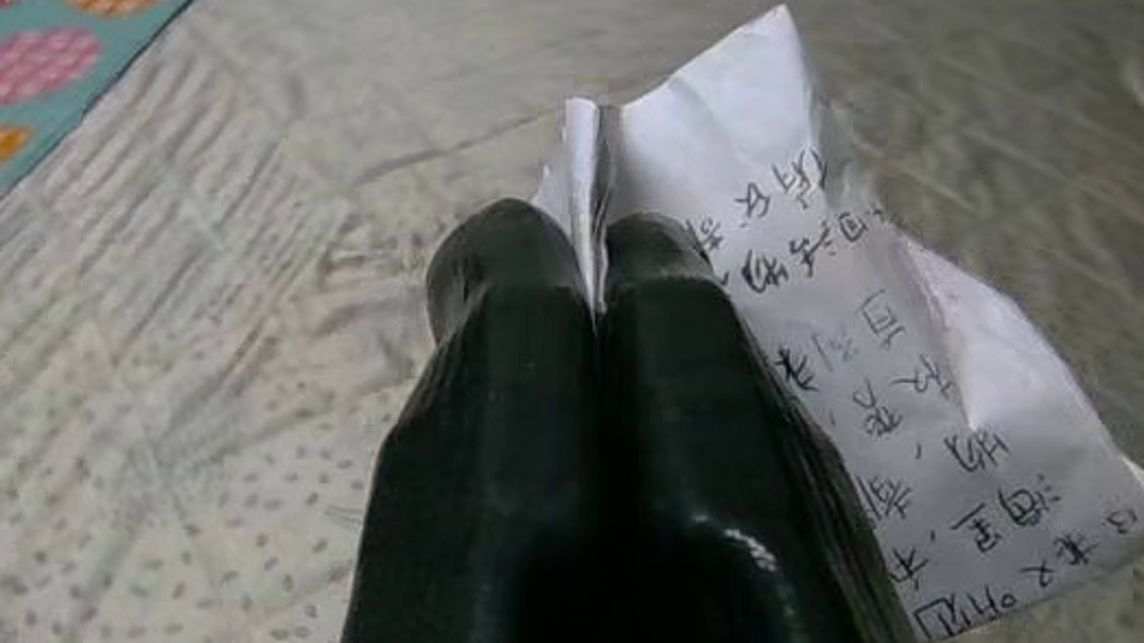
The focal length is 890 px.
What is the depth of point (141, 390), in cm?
52.3
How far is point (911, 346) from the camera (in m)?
0.10
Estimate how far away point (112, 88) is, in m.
0.78
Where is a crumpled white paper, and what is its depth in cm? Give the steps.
Pixel: (832, 344)
Edges: (641, 97), (1042, 597)
Span in the image = sqrt((1042 - 641)**2 + (597 - 97)**2) = 641 px
True span ~ 7.1 cm
Depth = focal length * true span / span in the image = 890 * 7.1 / 641 = 9.9 cm
